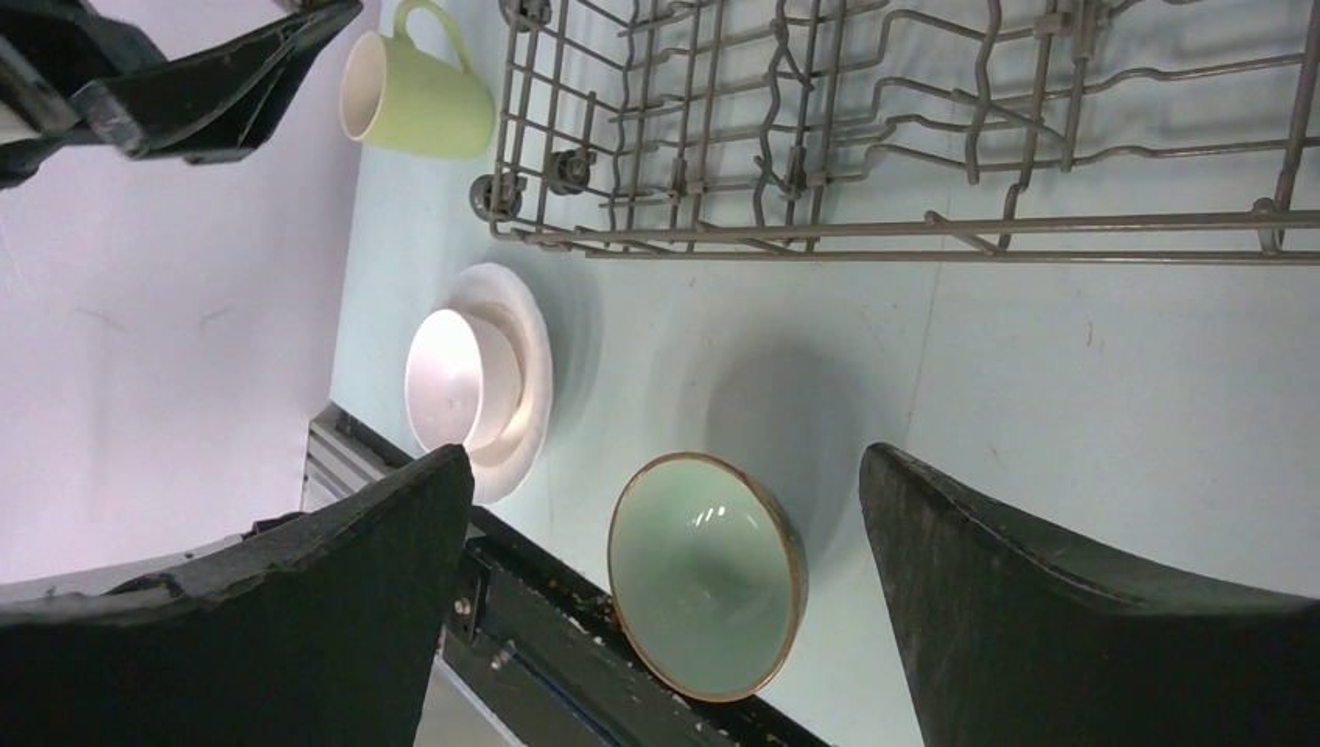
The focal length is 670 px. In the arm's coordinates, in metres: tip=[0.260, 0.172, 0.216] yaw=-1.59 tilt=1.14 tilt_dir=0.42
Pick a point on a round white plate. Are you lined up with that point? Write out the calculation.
Round white plate: at (492, 296)
Going straight down, the gripper lands at: (983, 436)
Gap right in the picture ≈ -0.339 m
Gap up in the picture ≈ 0.107 m
Picture right, in the arm's axes = (cos(yaw), sin(yaw)) = (cos(-1.59), sin(-1.59)) = (-0.019, -1.000)
Picture up, in the arm's axes = (-sin(yaw), cos(yaw)) = (1.000, -0.019)
Move = gap right * picture right + gap up * picture up = -0.339 * (-0.019, -1.000) + 0.107 * (1.000, -0.019) = (0.113, 0.337) m
Target = tip + move = (0.260, 0.172) + (0.113, 0.337) = (0.373, 0.509) m
Distance to move = sqrt(0.113^2 + 0.337^2) = 0.355 m
Lined up (within 0.02 m)? 0.355 >= 0.02, so no
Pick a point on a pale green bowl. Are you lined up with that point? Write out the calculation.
Pale green bowl: at (707, 561)
Going straight down, the gripper lands at: (983, 436)
Gap right in the picture ≈ -0.146 m
Gap up in the picture ≈ -0.070 m
Picture right, in the arm's axes = (cos(yaw), sin(yaw)) = (cos(-1.59), sin(-1.59)) = (-0.019, -1.000)
Picture up, in the arm's axes = (-sin(yaw), cos(yaw)) = (1.000, -0.019)
Move = gap right * picture right + gap up * picture up = -0.146 * (-0.019, -1.000) + (-0.070) * (1.000, -0.019) = (-0.067, 0.147) m
Target = tip + move = (0.260, 0.172) + (-0.067, 0.147) = (0.193, 0.319) m
Distance to move = sqrt((-0.067)^2 + 0.147^2) = 0.162 m
Lined up (within 0.02 m)? 0.162 >= 0.02, so no
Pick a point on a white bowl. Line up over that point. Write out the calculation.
White bowl: at (459, 374)
Going straight down, the gripper lands at: (983, 436)
Gap right in the picture ≈ -0.381 m
Gap up in the picture ≈ 0.050 m
Picture right, in the arm's axes = (cos(yaw), sin(yaw)) = (cos(-1.59), sin(-1.59)) = (-0.019, -1.000)
Picture up, in the arm's axes = (-sin(yaw), cos(yaw)) = (1.000, -0.019)
Move = gap right * picture right + gap up * picture up = -0.381 * (-0.019, -1.000) + 0.050 * (1.000, -0.019) = (0.057, 0.380) m
Target = tip + move = (0.260, 0.172) + (0.057, 0.380) = (0.317, 0.552) m
Distance to move = sqrt(0.057^2 + 0.380^2) = 0.384 m
Lined up before the move (within 0.02 m)? 0.384 >= 0.02, so no
